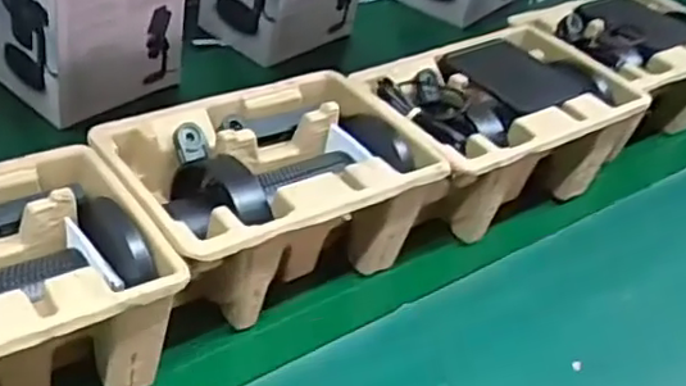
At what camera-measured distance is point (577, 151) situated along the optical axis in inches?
29.04

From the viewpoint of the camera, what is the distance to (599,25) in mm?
857

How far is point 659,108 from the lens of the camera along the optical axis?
0.953m

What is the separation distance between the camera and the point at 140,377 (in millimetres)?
491

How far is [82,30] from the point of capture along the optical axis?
2.220 feet

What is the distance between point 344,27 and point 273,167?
408 mm

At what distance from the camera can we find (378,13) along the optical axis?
1095 mm

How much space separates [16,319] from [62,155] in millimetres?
154

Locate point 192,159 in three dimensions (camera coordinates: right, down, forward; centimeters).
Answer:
(-11.0, -2.4, 56.3)

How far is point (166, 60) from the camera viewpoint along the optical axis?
0.789 metres

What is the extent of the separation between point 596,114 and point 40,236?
0.457m

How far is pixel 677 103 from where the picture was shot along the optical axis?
0.931 m

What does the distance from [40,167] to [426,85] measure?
1.129 ft

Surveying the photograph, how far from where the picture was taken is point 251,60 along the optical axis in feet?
2.934

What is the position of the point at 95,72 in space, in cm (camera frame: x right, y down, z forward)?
(-23.2, -11.2, 71.7)

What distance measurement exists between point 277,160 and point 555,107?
0.826 feet

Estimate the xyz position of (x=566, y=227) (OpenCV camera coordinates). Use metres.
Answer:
(0.192, 0.033, 0.731)
